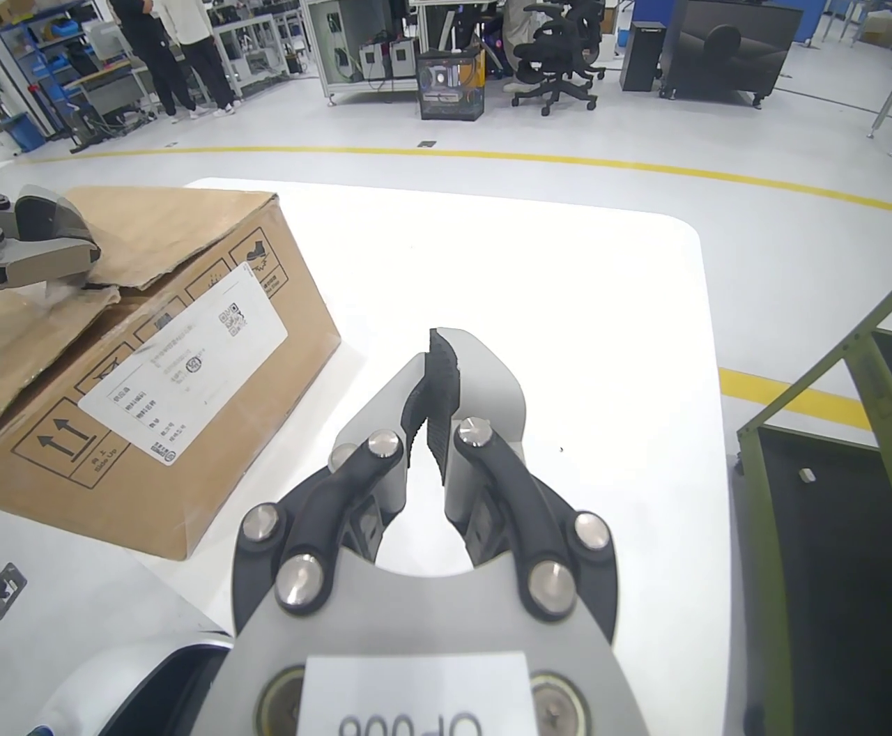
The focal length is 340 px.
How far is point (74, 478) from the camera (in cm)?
15.5
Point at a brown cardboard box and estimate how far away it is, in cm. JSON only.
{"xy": [178, 325], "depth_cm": 19.1}
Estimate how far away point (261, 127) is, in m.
3.03
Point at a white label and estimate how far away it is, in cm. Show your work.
Position in the image: (159, 399)
Opposite edges: (121, 436), (270, 303)
Size in the image = √((270 - 121)² + (436 - 303)²) = 200 px
Actual size ≈ 12.1 cm
Distance from the camera = focal length · actual size / size in the image = 340 · 12.1 / 200 = 20.6 cm
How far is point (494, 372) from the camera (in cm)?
10.4
